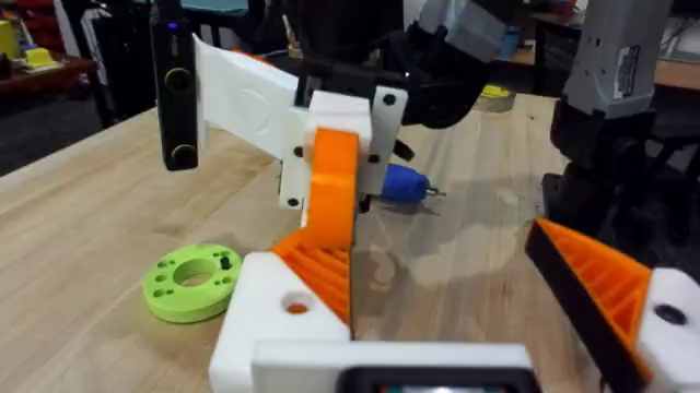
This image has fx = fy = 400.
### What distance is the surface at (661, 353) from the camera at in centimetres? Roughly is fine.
8cm

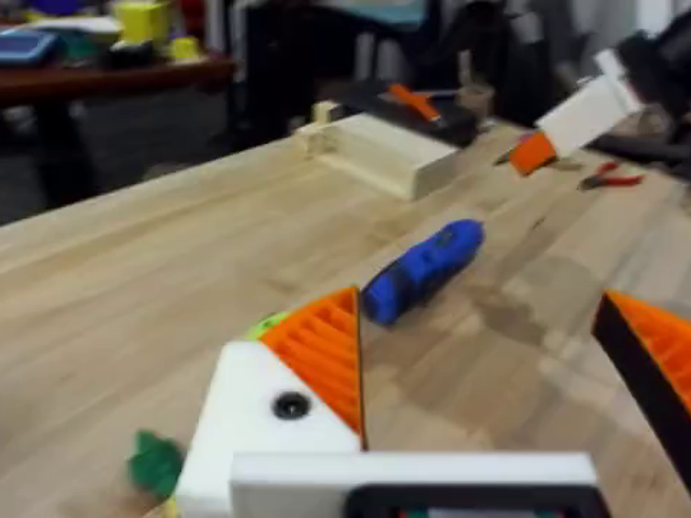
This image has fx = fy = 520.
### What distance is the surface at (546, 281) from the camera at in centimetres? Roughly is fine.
59cm

